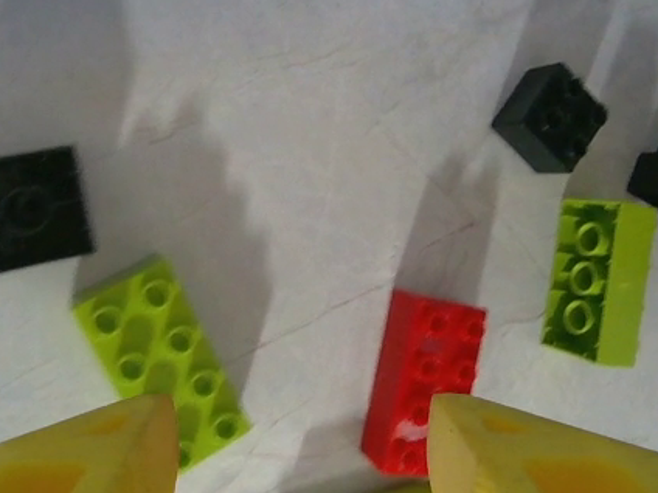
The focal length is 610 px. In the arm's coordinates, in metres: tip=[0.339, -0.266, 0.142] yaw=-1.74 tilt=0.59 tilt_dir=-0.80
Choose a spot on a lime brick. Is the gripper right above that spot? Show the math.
Lime brick: pixel (162, 355)
Where the gripper would land: (178, 316)
Error right in the picture ≈ -0.005 m
Error up in the picture ≈ -0.012 m
Picture right, in the arm's axes = (cos(yaw), sin(yaw)) = (cos(-1.74), sin(-1.74)) = (-0.168, -0.986)
Picture up, in the arm's axes = (-sin(yaw), cos(yaw)) = (0.986, -0.168)
Move = error right × picture right + error up × picture up = -0.005 × (-0.168, -0.986) + (-0.012) × (0.986, -0.168) = (-0.011, 0.007) m
Goal = tip + move = (0.339, -0.266) + (-0.011, 0.007) = (0.328, -0.259) m
Length of the move = √((-0.011)² + 0.007²) = 0.013 m
Lined up (within 0.02 m)? 0.013 < 0.02, so yes
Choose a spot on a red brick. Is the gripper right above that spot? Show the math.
Red brick: pixel (425, 379)
Where the gripper would land: (178, 316)
Error right in the picture ≈ 0.085 m
Error up in the picture ≈ -0.028 m
Picture right, in the arm's axes = (cos(yaw), sin(yaw)) = (cos(-1.74), sin(-1.74)) = (-0.168, -0.986)
Picture up, in the arm's axes = (-sin(yaw), cos(yaw)) = (0.986, -0.168)
Move = error right × picture right + error up × picture up = 0.085 × (-0.168, -0.986) + (-0.028) × (0.986, -0.168) = (-0.042, -0.079) m
Goal = tip + move = (0.339, -0.266) + (-0.042, -0.079) = (0.297, -0.345) m
Length of the move = √((-0.042)² + (-0.079)²) = 0.089 m
Lined up (within 0.02 m)? 0.089 ≥ 0.02, so no
